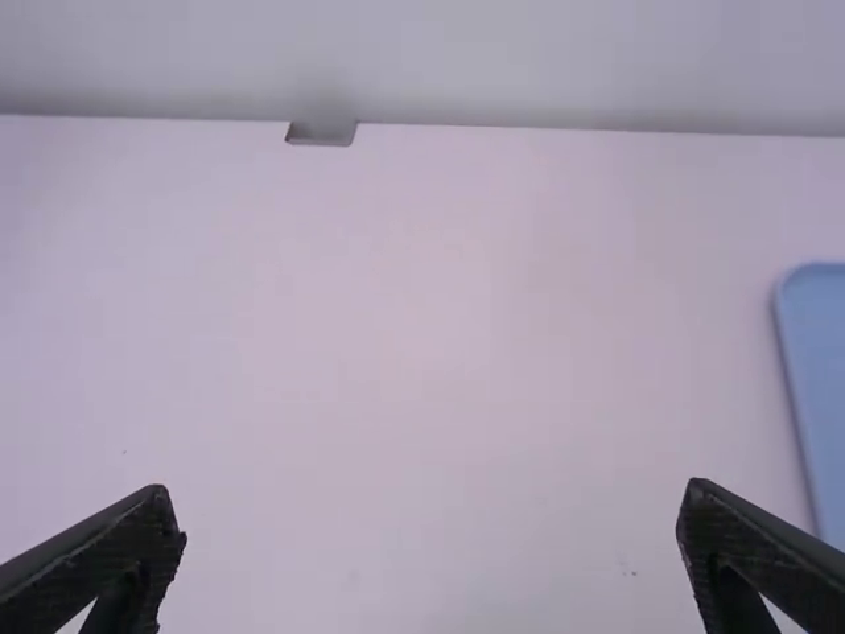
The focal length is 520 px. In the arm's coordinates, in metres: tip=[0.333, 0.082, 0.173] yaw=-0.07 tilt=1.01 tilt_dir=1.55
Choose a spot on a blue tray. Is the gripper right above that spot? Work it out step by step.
Blue tray: at (827, 398)
Spot straight below the gripper: (465, 599)
Offset right in the image ≈ 0.221 m
Offset up in the image ≈ 0.103 m
Image right, in the arm's axes = (cos(yaw), sin(yaw)) = (cos(-0.07), sin(-0.07)) = (0.998, -0.070)
Image up, in the arm's axes = (-sin(yaw), cos(yaw)) = (0.070, 0.998)
Move = offset right × image right + offset up × image up = 0.221 × (0.998, -0.070) + 0.103 × (0.070, 0.998) = (0.228, 0.087) m
Target = tip + move = (0.333, 0.082) + (0.228, 0.087) = (0.561, 0.169) m
Distance to move = √(0.228² + 0.087²) = 0.244 m
Lined up (within 0.02 m)? 0.244 ≥ 0.02, so no
